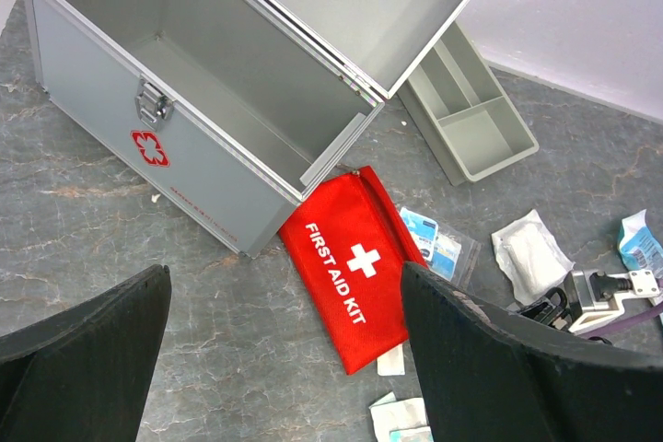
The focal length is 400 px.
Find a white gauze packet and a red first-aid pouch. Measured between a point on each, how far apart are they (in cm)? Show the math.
White gauze packet: at (536, 266), depth ≈ 48.9 cm
Red first-aid pouch: at (343, 234), depth ≈ 42.5 cm
Gap across the image ≈ 25.1 cm
Depth gap = 48.9 - 42.5 = 6.4 cm
Total distance = √(gap across the image² + depth gap²) = √(25.1² + 6.4²) = 25.9 cm
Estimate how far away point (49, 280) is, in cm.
34.4
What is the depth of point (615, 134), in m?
0.643
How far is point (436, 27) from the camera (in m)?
0.371
